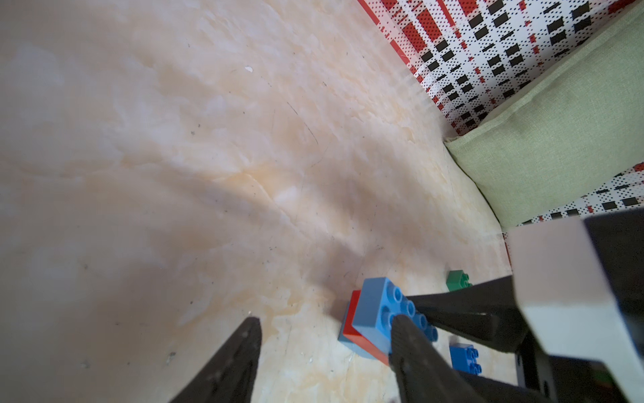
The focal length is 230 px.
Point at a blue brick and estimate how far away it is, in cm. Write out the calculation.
Pixel: (383, 303)
Opposite edges: (369, 341), (409, 301)
Span in the image = √((409 - 369)² + (341 - 301)²) = 57 px
True span ≈ 3.6 cm
Distance = focal length × true span / span in the image = 230 × 3.6 / 57 = 14.5 cm
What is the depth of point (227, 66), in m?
0.184
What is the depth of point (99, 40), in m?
0.130
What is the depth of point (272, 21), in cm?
23.6
